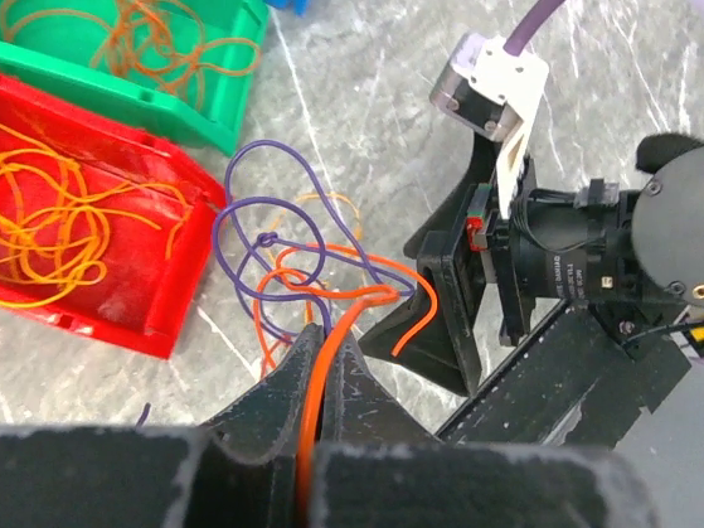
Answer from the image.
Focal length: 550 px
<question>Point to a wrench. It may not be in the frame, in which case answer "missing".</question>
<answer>missing</answer>
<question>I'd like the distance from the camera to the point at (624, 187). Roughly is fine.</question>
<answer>52cm</answer>
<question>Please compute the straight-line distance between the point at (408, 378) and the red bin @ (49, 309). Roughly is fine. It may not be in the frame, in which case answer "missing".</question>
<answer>25cm</answer>
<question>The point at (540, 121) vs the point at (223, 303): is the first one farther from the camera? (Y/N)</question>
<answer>Y</answer>
